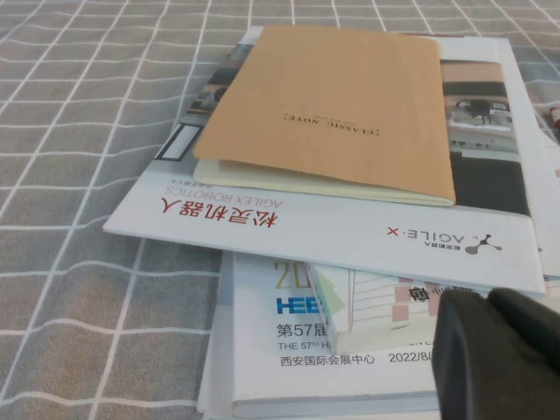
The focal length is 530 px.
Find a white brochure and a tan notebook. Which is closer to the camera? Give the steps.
White brochure: pixel (351, 236), depth ≈ 27.2 cm
Tan notebook: pixel (332, 106), depth ≈ 34.5 cm
Compare the depths: 27.2 < 34.5
Closer: white brochure
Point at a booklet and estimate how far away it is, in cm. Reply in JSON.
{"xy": [288, 351], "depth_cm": 24.3}
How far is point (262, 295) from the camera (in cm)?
27.0
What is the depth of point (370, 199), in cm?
29.1
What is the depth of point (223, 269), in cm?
30.0
